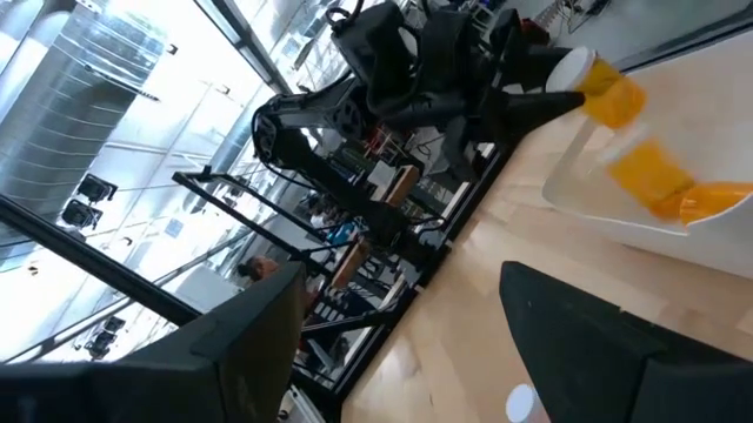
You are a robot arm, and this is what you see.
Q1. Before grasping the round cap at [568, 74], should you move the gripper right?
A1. yes

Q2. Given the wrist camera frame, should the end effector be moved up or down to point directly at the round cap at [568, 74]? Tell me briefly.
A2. Go up to aim at the round cap at [568, 74].

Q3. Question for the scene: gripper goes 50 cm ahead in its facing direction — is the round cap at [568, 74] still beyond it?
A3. no

